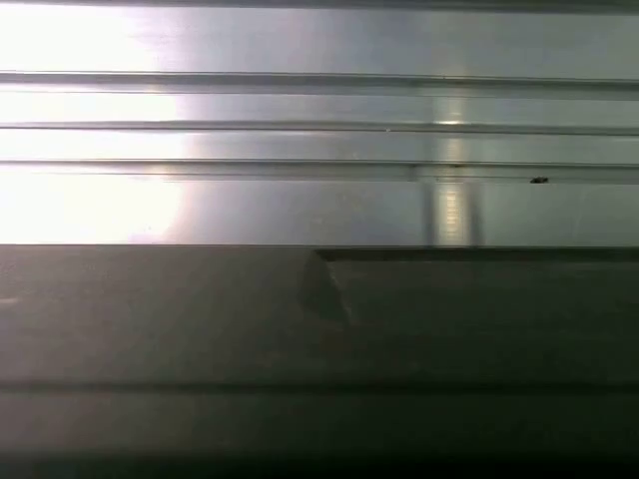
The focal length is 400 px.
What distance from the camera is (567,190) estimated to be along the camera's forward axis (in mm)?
198

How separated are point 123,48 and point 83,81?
0.97 inches

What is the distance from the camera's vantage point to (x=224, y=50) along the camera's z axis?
0.183 m

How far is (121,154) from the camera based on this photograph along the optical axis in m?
0.191

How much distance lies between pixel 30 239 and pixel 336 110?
165 millimetres

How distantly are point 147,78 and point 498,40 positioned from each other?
0.546 ft

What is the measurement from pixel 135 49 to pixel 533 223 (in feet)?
0.691

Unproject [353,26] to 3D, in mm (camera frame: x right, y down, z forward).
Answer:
(17, -101, 183)

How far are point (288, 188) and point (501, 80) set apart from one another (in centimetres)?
11.5

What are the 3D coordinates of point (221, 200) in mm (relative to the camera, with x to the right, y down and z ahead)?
(-48, -22, 197)

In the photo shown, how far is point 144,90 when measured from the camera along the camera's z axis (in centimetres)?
18.6

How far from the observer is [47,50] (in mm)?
182

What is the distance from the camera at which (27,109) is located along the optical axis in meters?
0.186

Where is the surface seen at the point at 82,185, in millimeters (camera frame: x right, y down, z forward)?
(-116, -29, 194)

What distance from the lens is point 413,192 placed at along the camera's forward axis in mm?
198

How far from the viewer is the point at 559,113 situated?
19.1cm

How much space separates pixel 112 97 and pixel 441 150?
0.160m

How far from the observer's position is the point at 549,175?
0.197 metres
